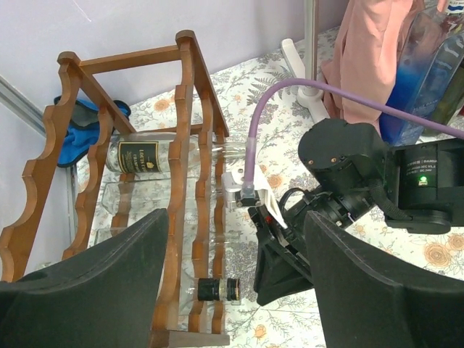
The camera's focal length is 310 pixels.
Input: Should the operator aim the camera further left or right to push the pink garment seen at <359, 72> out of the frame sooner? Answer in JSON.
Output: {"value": "left"}
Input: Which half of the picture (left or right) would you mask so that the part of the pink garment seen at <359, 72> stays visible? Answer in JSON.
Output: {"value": "left"}
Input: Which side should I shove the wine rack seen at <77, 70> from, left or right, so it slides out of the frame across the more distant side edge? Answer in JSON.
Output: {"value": "left"}
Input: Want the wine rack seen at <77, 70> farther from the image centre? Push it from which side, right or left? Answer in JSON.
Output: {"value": "right"}
